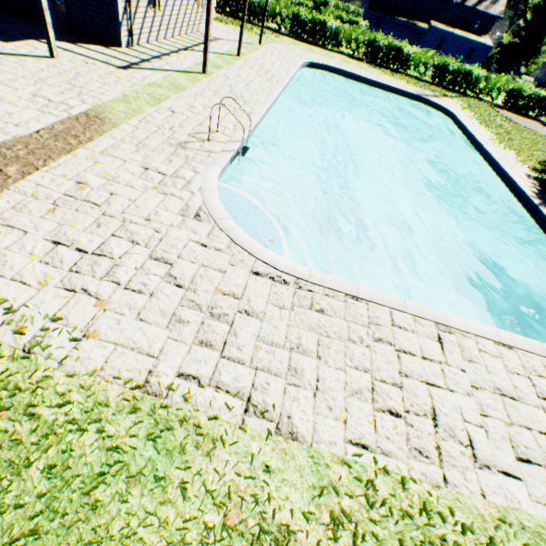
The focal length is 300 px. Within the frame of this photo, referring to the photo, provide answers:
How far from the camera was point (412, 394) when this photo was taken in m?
3.88

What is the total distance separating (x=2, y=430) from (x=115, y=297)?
5.39 feet

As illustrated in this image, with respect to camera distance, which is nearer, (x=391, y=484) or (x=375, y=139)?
(x=391, y=484)

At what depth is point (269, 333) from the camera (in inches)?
157

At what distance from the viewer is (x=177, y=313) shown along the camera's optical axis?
12.7 feet

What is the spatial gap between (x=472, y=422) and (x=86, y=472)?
4.33 m

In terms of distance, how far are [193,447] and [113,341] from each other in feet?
4.87

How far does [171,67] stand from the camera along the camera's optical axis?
35.5ft

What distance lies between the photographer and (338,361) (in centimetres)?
395

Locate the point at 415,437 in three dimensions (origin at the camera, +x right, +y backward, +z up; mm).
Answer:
(1663, -3501, -1916)

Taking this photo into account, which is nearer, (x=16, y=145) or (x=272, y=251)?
(x=272, y=251)

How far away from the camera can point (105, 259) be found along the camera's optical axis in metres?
4.17

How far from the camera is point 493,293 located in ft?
31.7

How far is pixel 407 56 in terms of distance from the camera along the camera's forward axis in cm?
2380

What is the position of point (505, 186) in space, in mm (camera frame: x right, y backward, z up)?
(9290, -11718, 3474)

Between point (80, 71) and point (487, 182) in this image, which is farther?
point (487, 182)

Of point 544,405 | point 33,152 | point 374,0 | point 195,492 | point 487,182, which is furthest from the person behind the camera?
point 374,0

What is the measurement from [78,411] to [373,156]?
18.3 meters

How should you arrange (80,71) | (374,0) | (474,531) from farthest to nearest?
(374,0) > (80,71) > (474,531)

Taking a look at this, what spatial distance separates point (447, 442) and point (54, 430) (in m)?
4.19

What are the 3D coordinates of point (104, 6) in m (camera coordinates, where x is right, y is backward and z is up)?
(-5.94, -10.23, 9.42)

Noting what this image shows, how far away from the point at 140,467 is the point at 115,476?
221 mm

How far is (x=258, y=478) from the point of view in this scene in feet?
9.41
